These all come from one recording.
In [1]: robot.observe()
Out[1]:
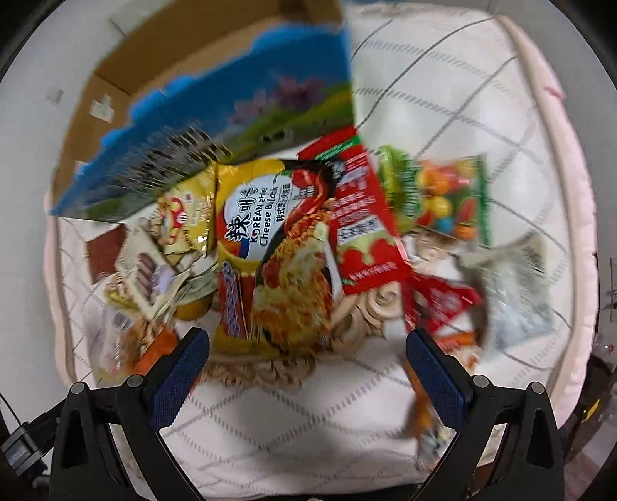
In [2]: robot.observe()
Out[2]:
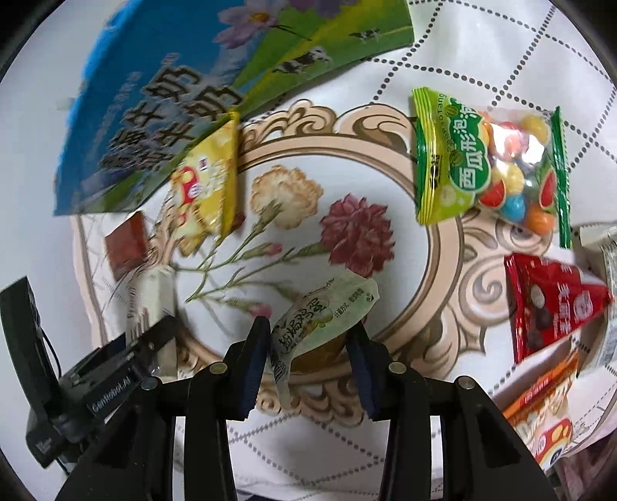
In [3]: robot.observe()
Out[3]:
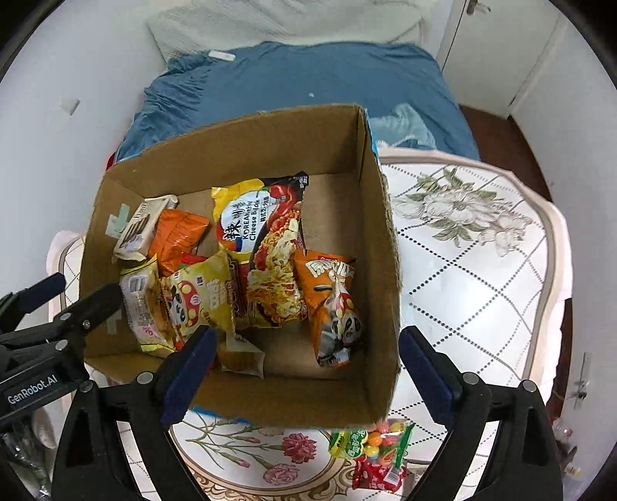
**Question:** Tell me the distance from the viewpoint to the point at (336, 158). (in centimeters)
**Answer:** 23.8

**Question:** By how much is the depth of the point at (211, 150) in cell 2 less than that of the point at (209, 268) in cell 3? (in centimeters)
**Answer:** 6.1

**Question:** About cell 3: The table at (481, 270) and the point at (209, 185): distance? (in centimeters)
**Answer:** 32.6

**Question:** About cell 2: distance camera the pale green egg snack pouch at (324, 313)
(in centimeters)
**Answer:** 9.7

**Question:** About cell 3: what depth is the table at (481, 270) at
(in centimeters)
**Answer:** 18.3

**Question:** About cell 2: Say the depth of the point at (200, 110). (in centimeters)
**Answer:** 12.5

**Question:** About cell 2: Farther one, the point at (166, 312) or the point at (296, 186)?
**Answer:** point at (166, 312)

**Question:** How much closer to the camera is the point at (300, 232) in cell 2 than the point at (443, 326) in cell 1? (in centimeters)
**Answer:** 2.9

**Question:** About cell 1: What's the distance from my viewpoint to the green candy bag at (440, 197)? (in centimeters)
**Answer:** 16.6

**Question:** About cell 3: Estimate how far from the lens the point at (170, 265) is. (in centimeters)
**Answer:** 24.3

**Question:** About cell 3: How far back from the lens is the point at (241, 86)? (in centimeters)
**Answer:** 77.1

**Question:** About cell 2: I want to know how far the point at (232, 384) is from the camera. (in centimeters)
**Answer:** 6.8

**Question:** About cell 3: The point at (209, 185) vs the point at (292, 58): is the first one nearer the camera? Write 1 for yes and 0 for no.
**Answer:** 1

